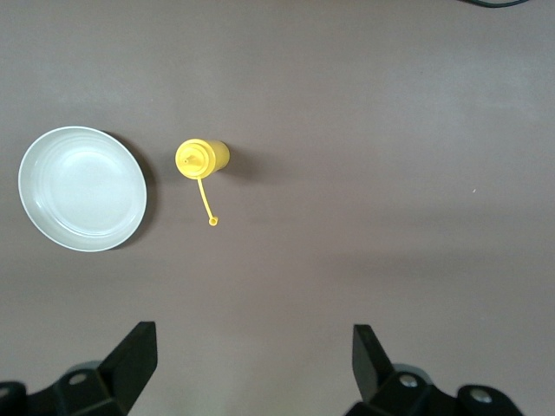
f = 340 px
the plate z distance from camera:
21.1 inches
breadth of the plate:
7.8 inches
